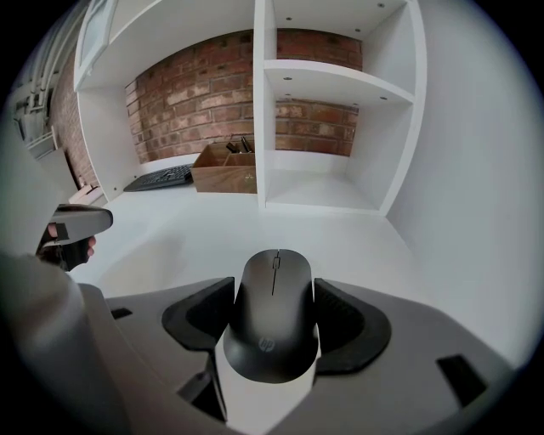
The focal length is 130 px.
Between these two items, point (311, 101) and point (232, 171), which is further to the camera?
point (311, 101)

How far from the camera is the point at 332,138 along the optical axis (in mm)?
420

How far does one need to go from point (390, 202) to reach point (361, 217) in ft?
0.264

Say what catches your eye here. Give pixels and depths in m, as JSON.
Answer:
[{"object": "computer mouse", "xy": [274, 293], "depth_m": 0.082}]

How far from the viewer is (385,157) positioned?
0.213 meters

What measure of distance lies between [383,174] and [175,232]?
1.470 ft

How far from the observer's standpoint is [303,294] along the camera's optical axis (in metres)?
0.085

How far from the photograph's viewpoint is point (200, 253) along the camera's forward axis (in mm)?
178

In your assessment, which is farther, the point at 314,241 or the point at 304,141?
the point at 304,141

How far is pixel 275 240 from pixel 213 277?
0.347 feet

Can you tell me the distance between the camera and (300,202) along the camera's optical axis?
10.48 inches

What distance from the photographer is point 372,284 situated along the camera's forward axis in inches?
5.36

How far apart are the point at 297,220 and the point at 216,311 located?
0.200m

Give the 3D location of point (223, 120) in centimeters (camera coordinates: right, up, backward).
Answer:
(-19.6, 37.4, -41.3)

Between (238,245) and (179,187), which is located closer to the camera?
(238,245)

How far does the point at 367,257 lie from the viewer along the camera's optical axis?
0.170m

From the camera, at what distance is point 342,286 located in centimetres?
6.8

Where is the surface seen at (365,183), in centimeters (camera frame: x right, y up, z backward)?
(24.7, 8.7, -29.8)
